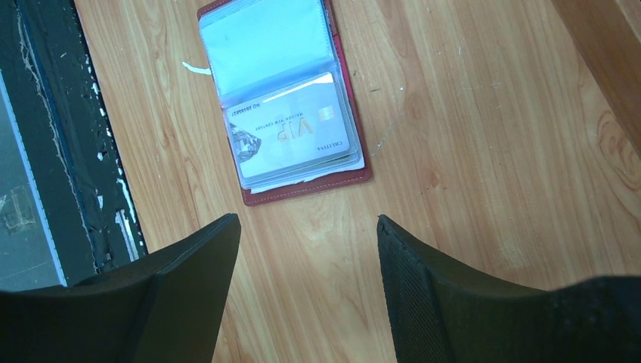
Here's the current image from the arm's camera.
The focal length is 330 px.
What's the camera depth reading for the spot at pixel (357,321)?
240 mm
What is the distance between the camera and the spot at pixel (264,26)?
228 mm
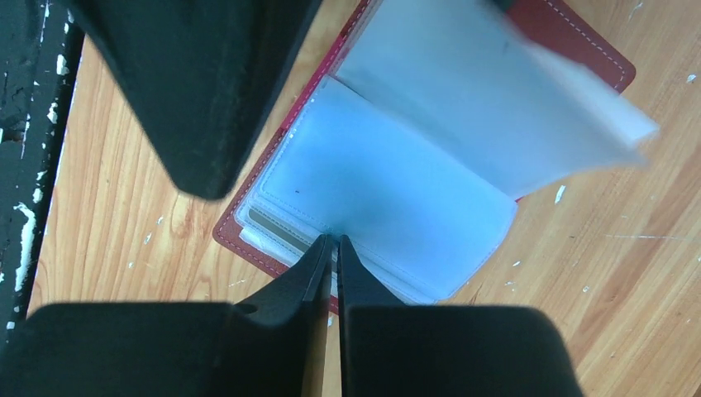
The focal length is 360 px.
What's the camera depth reading for the spot at pixel (546,217)?
165 mm
What is the distance between the camera and the spot at pixel (29,303)?
169 mm
